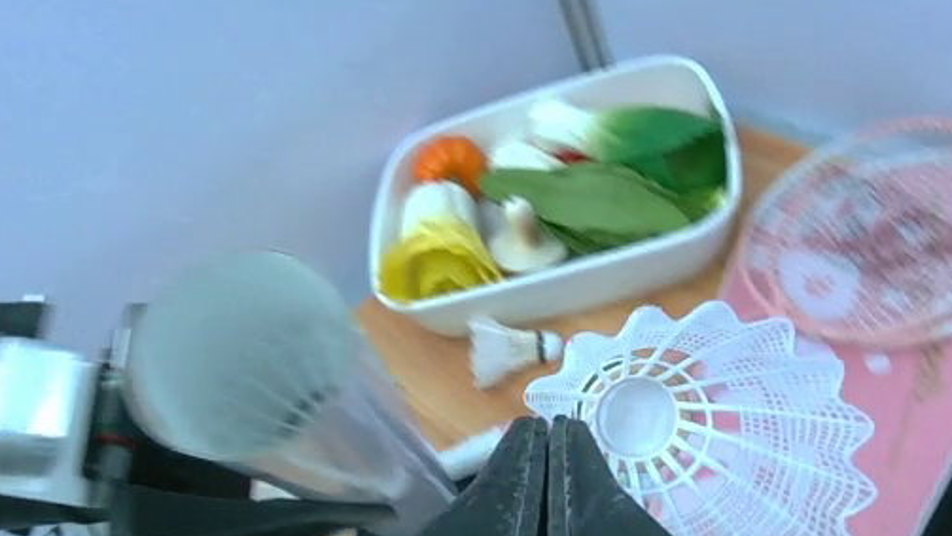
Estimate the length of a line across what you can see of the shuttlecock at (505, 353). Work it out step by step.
Actual span ≈ 8.1 cm
Edges: (470, 353), (561, 353)
Apparent span = 561 - 470 = 91 px
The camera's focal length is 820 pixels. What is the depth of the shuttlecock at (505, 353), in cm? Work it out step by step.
Depth = focal length · actual span / apparent span = 820 · 8.1 / 91 = 73.0 cm
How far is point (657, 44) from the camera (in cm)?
92.8
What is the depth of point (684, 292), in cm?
74.4
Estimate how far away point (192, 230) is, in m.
0.78
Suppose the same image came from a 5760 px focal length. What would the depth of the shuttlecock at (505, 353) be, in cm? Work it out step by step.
Depth = focal length · actual span / apparent span = 5760 · 8.1 / 91 = 512.7 cm
